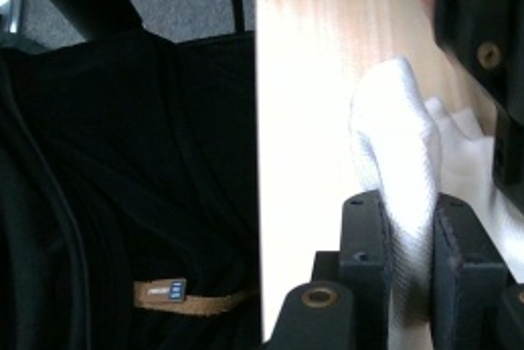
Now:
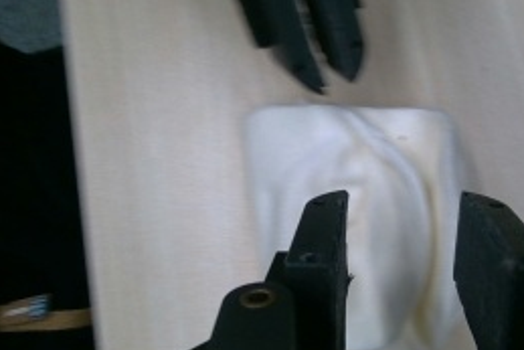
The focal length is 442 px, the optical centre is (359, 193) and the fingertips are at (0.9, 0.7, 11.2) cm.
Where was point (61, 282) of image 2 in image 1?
[199, 269]
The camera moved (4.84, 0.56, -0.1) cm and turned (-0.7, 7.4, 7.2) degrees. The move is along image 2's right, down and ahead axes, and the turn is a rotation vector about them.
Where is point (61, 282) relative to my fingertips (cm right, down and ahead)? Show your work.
Same point in image 1: (199, 269)
Lens distortion: small
Without the rotation = (199, 269) rotated by (0.7, -7.4, -7.2) degrees = (143, 292)
Parallax in x = 143 − 61 = 82 px
Pixels from centre = 143 − 359 = -216 px
Depth = (focal length × move right − pixels from centre × move ahead) / parallax = (442 × 4.84 − (-216) × (-0.1)) / 82 = (2139.28 − 21.6) / 82 = 2117.68 / 82 = 25.8 cm
Right of the camera ≈ -17.6 cm
Down from the camera ≈ 5.2 cm
From the fingertips = (right, down, depth) − fingertips = (-17.6, 5.2, 25.8) − (0.9, 0.7, 11.2) = (-18.5, 4.5, 14.6) cm
Between the fingers? no
